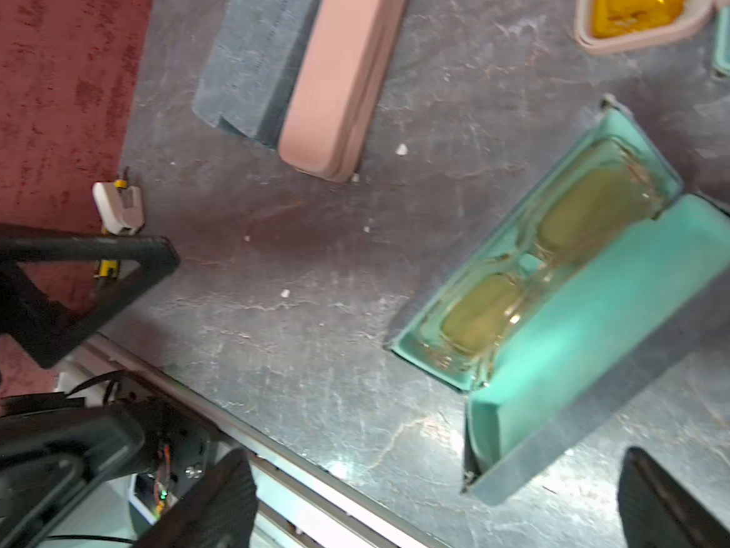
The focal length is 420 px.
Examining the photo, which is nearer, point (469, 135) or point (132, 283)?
point (132, 283)

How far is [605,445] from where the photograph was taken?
0.694ft

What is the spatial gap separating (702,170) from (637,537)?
184 mm

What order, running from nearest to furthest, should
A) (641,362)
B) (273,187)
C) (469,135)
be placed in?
1. (641,362)
2. (469,135)
3. (273,187)

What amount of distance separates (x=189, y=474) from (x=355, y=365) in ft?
0.702

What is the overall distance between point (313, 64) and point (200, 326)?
276 mm

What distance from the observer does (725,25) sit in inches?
6.61

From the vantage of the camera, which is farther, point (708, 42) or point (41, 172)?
point (41, 172)

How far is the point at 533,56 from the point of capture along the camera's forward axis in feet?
0.818

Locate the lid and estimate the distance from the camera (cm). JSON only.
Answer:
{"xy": [619, 324], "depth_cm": 19.9}

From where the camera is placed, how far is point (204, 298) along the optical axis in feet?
1.555

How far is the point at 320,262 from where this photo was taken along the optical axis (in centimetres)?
36.4

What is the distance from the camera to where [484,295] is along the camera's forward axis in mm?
221

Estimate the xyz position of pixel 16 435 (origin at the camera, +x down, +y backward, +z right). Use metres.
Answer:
(0.036, -0.123, -0.084)

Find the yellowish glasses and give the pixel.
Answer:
(542, 259)

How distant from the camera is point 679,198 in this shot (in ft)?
0.617

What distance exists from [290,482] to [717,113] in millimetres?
378

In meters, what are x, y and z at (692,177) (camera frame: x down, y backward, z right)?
(-0.046, -0.188, 0.169)

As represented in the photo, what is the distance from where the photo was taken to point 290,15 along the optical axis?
14.41 inches
